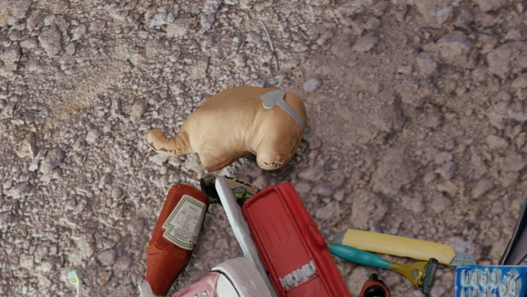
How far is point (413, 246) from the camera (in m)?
0.757
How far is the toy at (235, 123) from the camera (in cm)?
88.6
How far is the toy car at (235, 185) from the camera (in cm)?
86.0
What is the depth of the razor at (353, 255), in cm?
75.9
